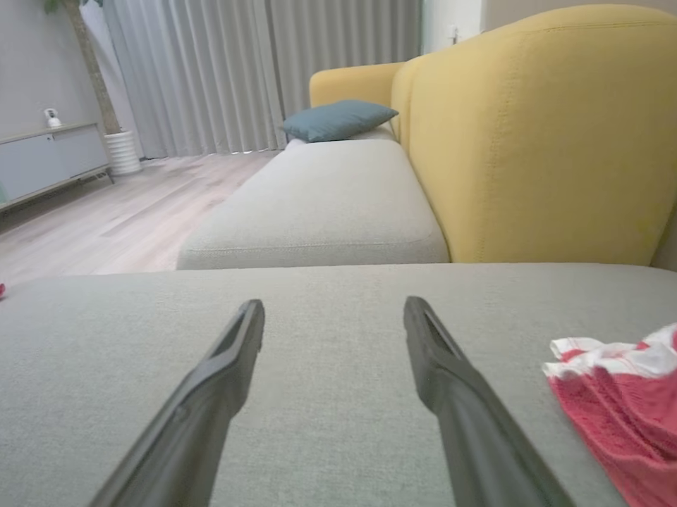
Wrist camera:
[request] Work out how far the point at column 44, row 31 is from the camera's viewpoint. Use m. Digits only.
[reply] 2.729
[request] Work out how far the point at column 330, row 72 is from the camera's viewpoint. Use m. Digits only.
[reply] 2.781
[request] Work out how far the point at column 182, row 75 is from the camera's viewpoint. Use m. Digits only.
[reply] 3.632
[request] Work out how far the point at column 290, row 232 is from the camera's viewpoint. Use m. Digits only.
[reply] 0.702
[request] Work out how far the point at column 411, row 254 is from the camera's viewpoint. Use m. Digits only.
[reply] 0.665
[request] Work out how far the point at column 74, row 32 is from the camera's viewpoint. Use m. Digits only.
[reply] 3.003
